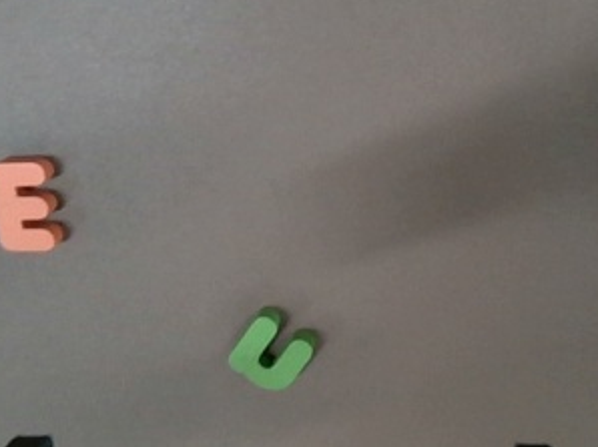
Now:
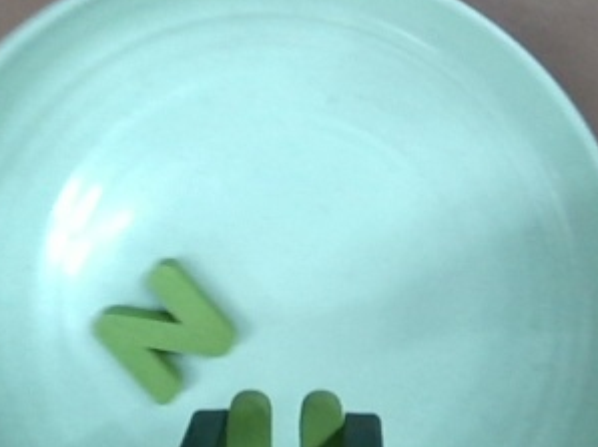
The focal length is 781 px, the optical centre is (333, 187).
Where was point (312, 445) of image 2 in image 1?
out of view
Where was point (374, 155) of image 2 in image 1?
out of view
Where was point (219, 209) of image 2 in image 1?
out of view
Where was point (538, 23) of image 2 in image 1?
out of view
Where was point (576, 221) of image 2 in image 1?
out of view
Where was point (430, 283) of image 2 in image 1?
out of view
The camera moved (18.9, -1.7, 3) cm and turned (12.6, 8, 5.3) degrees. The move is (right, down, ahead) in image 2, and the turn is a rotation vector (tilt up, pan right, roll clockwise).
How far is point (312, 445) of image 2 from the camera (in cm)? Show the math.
Same point in image 1: out of view, so can't triangulate
Depth by eye ~ 15.2 cm
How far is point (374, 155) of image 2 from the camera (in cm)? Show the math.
Same point in image 1: out of view, so can't triangulate
Depth by eye ~ 22.2 cm
